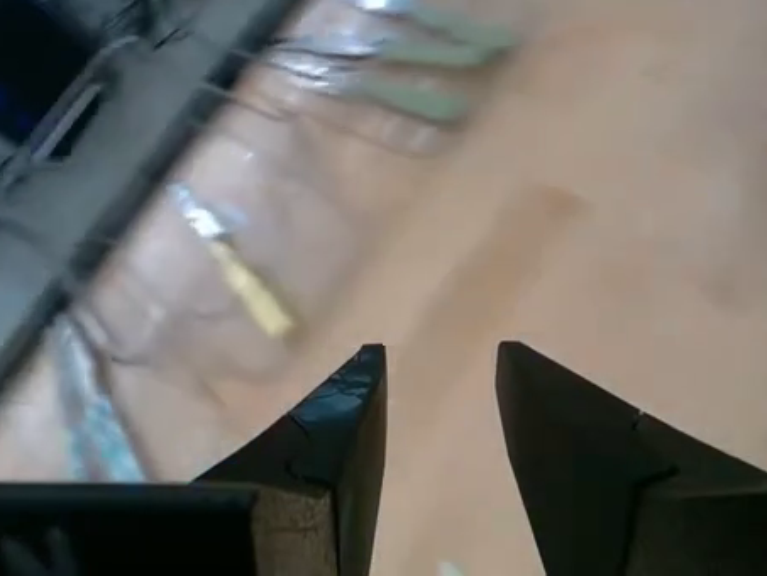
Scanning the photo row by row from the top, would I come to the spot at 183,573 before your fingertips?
No

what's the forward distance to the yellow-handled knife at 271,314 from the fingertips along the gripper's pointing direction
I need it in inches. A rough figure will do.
About 11 inches

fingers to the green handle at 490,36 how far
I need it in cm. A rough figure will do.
About 37 centimeters

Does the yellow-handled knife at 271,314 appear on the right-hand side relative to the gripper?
No

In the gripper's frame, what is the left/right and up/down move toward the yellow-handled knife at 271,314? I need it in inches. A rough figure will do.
4 inches left, then 4 inches down

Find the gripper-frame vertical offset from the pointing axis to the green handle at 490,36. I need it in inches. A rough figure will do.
3 inches up

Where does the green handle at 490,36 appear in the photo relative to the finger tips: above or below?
Above

